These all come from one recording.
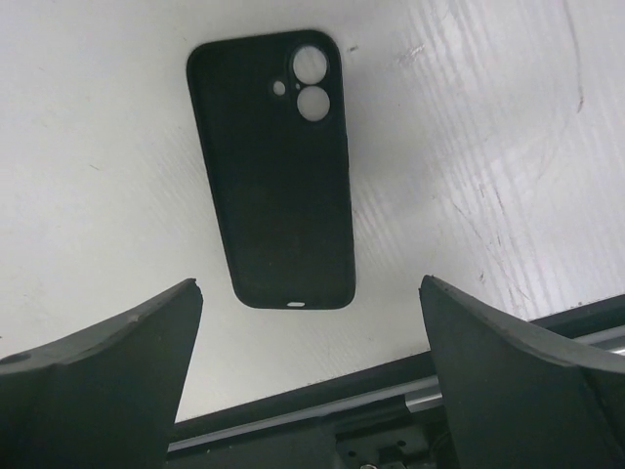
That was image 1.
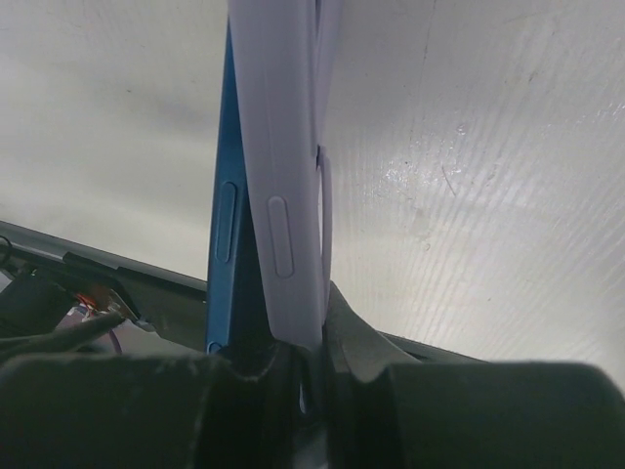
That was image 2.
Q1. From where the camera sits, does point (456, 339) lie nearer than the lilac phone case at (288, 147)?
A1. no

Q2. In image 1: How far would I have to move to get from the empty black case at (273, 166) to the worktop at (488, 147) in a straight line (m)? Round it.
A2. Measured point to point, the empty black case at (273, 166) and the worktop at (488, 147) are 0.11 m apart.

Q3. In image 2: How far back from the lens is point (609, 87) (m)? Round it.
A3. The estimated depth of point (609, 87) from the camera is 0.11 m.

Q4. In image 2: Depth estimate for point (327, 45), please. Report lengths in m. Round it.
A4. The z-distance from the camera to point (327, 45) is 0.12 m.

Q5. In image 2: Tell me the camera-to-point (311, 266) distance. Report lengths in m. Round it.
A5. Point (311, 266) lies at roughly 0.08 m from the camera.

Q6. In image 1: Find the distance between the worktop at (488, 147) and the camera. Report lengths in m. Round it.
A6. The depth of the worktop at (488, 147) is 0.19 m.

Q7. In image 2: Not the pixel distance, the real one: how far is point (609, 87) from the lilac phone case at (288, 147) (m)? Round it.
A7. In the real scene, point (609, 87) and the lilac phone case at (288, 147) are separated by 0.11 m, point to point.

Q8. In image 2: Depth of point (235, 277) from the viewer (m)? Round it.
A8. Seen from the camera, point (235, 277) lies at a depth of 0.08 m.

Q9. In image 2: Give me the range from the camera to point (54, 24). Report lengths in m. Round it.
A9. The depth of point (54, 24) is 0.16 m.

